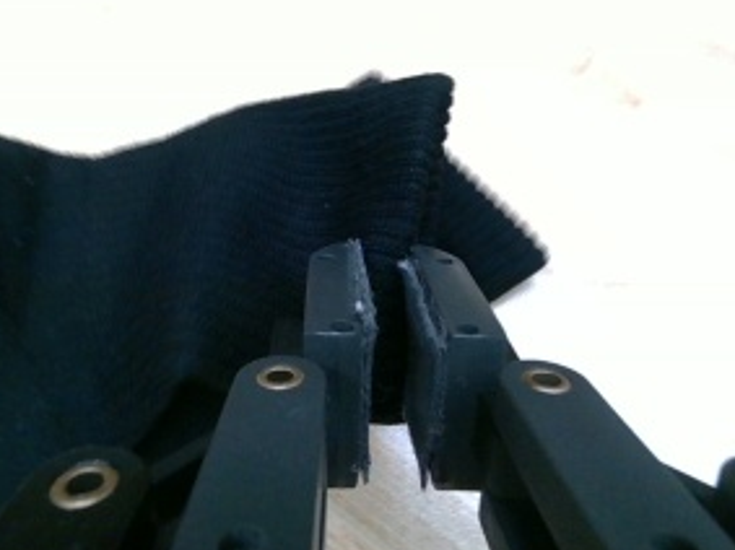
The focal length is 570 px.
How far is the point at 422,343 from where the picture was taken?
0.09m

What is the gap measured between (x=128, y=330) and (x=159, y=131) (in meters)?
0.08

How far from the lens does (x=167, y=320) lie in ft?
0.36

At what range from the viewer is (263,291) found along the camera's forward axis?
0.11 metres

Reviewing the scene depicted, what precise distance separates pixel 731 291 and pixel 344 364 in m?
0.12

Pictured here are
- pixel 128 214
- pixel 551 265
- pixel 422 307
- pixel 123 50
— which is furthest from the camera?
pixel 123 50

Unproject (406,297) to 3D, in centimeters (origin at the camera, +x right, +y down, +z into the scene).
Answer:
(0.6, 0.4, 9.6)

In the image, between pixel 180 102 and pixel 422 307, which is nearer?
pixel 422 307

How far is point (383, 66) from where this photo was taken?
18.1cm

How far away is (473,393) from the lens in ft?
0.26

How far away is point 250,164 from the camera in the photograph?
12.1 cm

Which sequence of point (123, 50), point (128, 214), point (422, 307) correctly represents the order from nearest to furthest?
point (422, 307)
point (128, 214)
point (123, 50)

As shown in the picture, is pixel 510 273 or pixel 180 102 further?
pixel 180 102

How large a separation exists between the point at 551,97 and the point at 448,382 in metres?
0.13

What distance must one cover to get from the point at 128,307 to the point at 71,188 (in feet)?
0.12

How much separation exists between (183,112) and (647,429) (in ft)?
0.50

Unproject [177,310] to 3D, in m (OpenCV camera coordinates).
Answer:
(-0.037, 0.007, 0.108)

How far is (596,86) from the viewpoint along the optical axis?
0.596 ft

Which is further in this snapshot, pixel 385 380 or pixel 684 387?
pixel 684 387

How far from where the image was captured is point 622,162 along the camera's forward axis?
0.17 m

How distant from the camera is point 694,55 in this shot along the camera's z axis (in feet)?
0.62

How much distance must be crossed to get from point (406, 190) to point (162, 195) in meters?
0.06

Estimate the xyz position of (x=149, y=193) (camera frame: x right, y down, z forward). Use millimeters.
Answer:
(-50, -19, 125)
